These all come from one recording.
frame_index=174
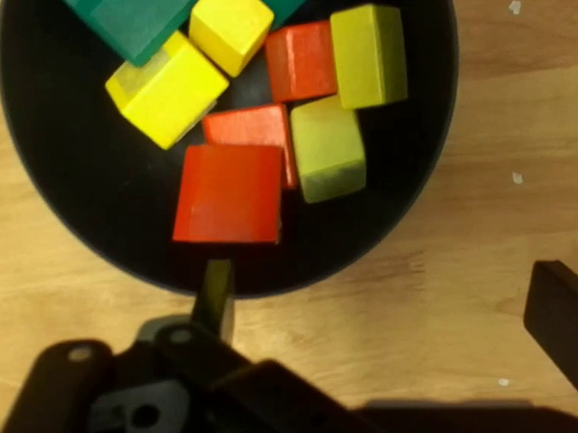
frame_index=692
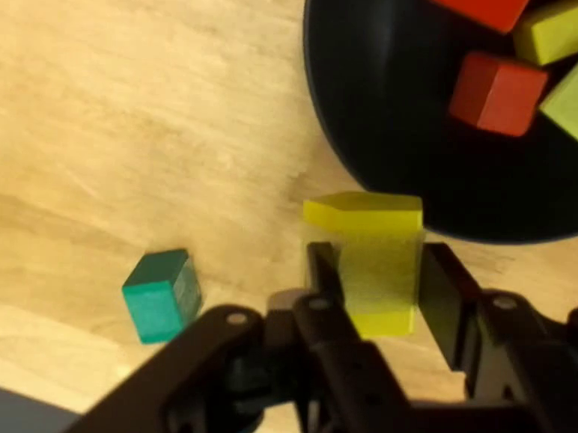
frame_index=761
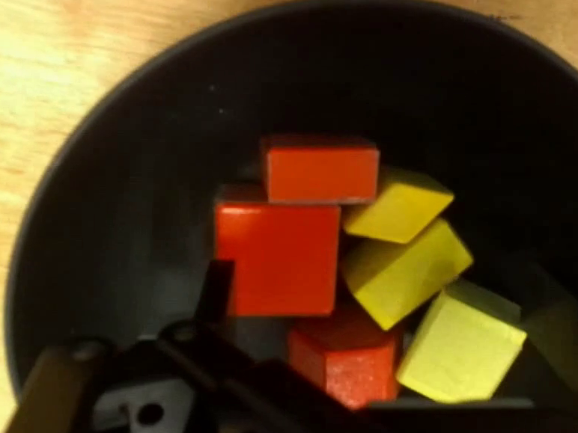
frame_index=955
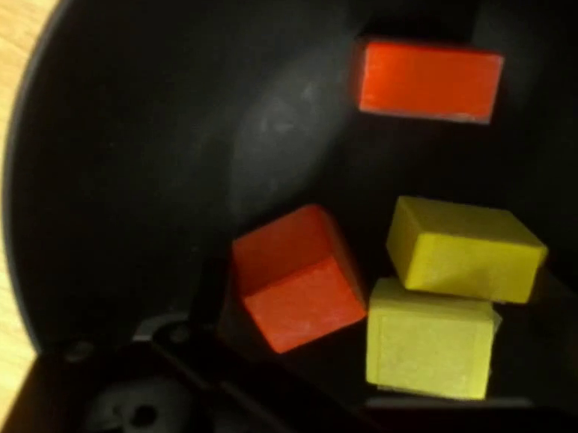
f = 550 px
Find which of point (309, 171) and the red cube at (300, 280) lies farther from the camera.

Point (309, 171).

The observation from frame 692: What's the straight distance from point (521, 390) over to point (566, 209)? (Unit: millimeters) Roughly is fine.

168 mm.

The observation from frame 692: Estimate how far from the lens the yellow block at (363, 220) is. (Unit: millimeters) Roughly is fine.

162 mm.

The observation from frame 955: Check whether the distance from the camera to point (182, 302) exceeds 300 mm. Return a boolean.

False

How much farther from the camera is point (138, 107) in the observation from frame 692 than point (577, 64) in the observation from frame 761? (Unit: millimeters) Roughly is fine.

98 mm.

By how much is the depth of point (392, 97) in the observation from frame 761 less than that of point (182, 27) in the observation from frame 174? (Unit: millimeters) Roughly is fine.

92 mm.

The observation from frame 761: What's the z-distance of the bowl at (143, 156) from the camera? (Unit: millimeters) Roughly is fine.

157 mm.

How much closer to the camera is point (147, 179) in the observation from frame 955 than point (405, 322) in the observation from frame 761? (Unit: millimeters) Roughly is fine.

46 mm.

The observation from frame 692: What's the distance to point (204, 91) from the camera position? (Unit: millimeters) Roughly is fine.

283 mm.

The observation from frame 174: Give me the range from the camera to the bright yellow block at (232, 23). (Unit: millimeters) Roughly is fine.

224 mm.

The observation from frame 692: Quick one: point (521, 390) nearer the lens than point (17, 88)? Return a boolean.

True

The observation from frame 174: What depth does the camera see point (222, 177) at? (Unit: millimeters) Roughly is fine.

224 mm.

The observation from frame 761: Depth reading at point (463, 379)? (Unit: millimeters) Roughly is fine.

171 mm.

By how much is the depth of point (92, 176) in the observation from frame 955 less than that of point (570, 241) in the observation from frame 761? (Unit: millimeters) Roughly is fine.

32 mm.

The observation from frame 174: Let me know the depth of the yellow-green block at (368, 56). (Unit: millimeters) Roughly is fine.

212 mm.

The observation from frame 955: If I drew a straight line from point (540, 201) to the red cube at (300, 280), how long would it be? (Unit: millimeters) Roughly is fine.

79 mm.

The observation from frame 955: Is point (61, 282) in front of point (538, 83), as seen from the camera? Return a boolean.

True

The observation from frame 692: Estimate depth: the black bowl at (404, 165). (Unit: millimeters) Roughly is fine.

252 mm.

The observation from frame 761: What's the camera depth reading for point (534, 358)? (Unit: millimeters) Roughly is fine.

183 mm.

